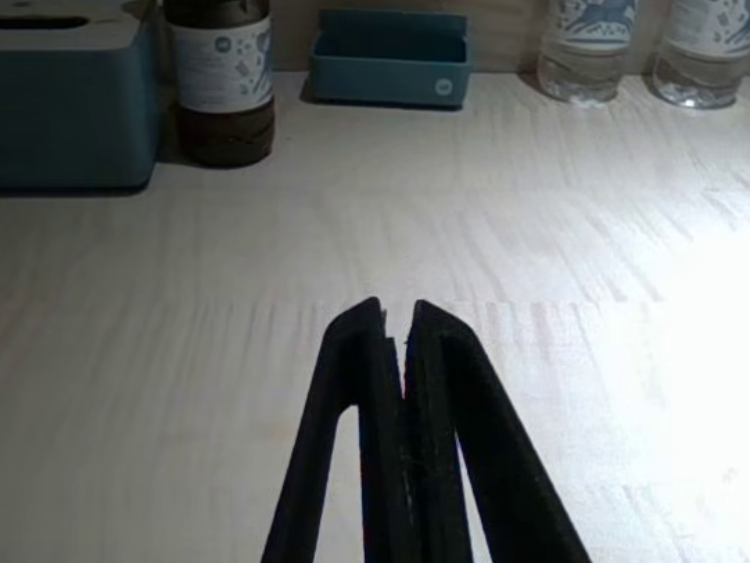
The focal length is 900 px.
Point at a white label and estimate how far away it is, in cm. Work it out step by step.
Location: (218, 54)
Edges: (177, 71), (269, 63)
Size in the image = sqrt((269 - 177)^2 + (71 - 63)^2) = 92 px
Real size: about 5.6 cm
Distance from the camera = focal length * real size / size in the image = 900 * 5.6 / 92 = 54.8 cm
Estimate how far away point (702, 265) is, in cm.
50.1
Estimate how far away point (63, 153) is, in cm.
53.0
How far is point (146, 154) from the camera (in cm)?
54.2
